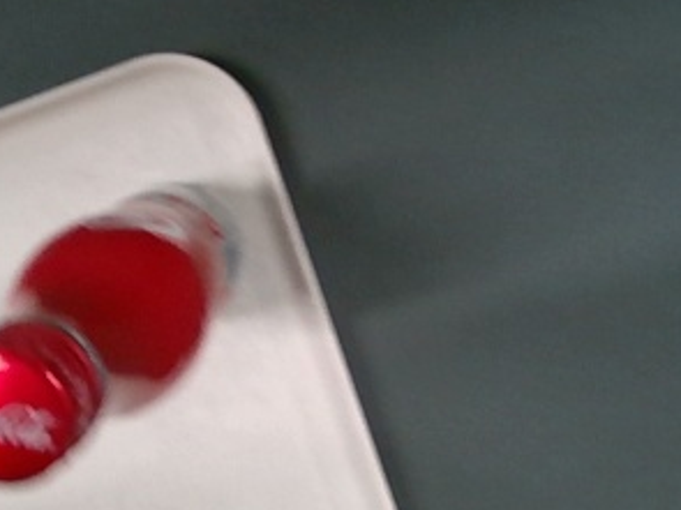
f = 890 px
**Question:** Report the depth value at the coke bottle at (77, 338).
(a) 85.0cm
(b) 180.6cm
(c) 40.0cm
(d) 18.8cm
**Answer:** (d)

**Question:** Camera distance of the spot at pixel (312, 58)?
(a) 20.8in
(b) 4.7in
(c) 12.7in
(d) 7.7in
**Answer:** (c)

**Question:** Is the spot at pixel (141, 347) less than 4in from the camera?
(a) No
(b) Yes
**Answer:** (a)

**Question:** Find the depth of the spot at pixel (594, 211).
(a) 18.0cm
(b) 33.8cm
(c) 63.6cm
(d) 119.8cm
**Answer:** (b)

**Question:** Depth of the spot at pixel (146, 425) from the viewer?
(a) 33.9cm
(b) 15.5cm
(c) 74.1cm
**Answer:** (a)

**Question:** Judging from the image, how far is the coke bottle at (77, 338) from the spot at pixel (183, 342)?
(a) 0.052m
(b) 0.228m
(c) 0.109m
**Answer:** (a)

